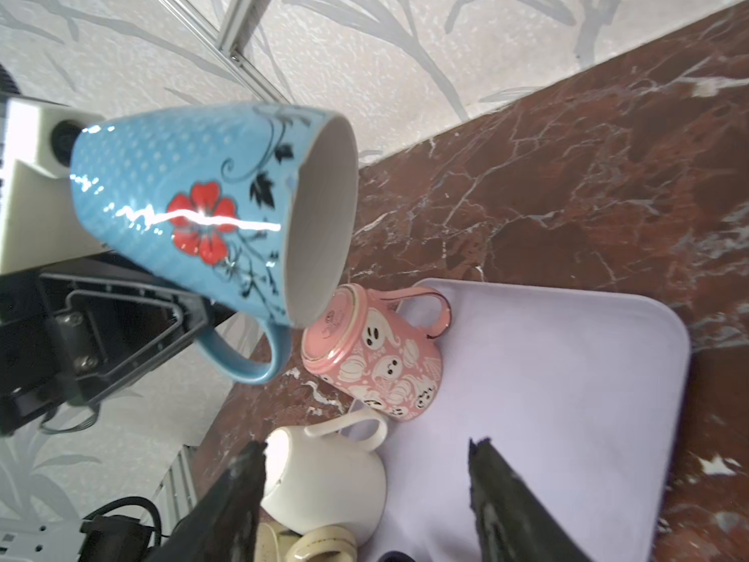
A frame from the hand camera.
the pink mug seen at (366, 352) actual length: 13.6 centimetres
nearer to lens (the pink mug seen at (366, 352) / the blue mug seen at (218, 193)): The blue mug
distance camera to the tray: 25.9 centimetres
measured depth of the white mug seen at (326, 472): 28.5 centimetres
